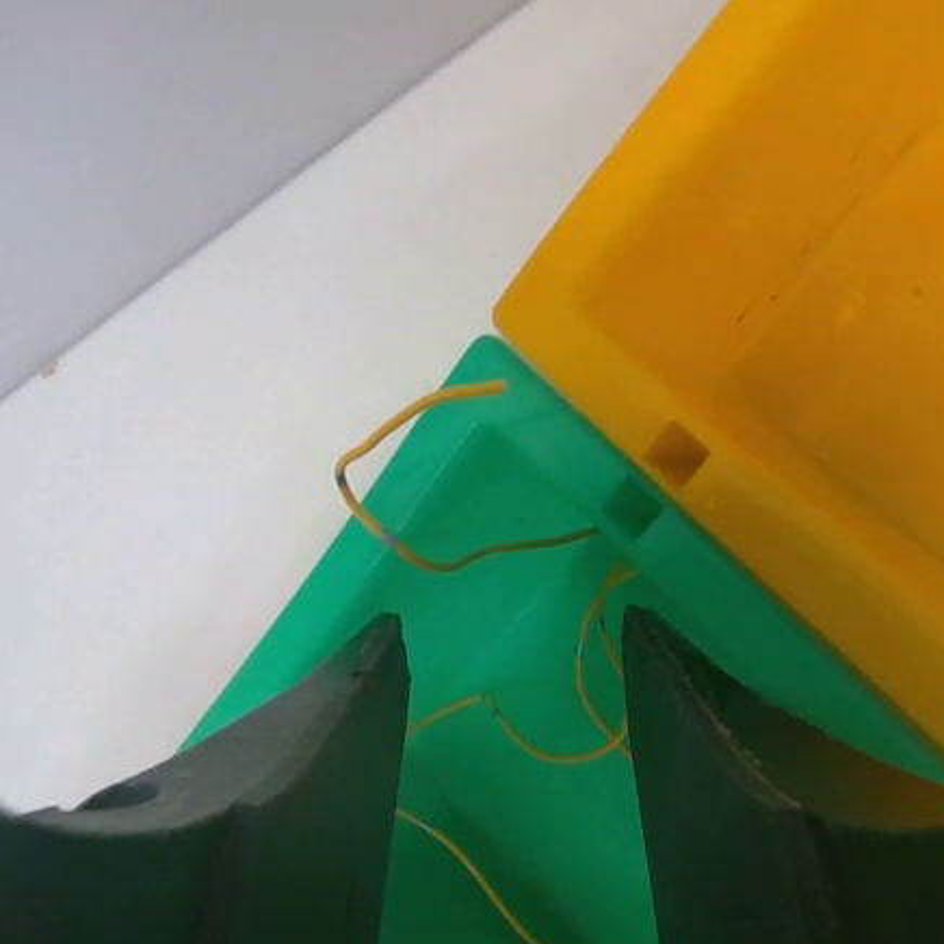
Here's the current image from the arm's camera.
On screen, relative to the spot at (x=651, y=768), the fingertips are higher.
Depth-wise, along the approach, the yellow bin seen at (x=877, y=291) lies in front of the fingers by 6 cm.
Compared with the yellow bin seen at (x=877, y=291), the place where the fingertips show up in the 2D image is lower.
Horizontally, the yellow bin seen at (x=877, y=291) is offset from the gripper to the right.
